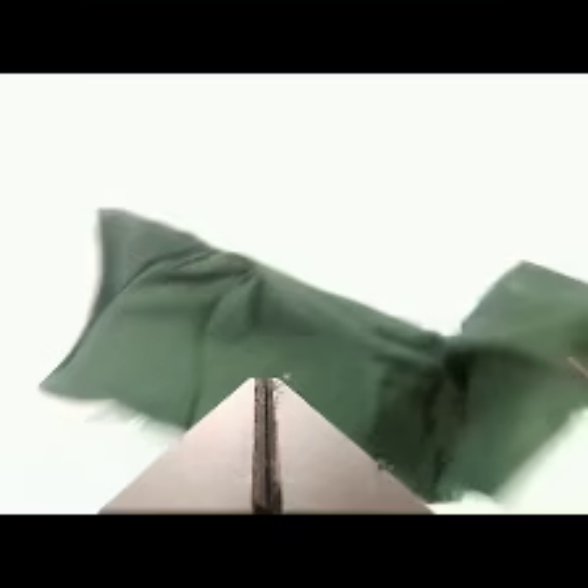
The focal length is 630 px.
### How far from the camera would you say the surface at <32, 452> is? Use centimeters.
42.5cm

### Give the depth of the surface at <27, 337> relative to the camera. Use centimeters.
43.5cm

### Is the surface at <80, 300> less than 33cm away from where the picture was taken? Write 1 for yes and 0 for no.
0

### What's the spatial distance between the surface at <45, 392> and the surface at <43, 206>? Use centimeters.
13.3cm

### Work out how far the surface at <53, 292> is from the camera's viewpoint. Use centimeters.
44.6cm

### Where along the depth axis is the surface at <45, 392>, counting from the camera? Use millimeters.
433mm

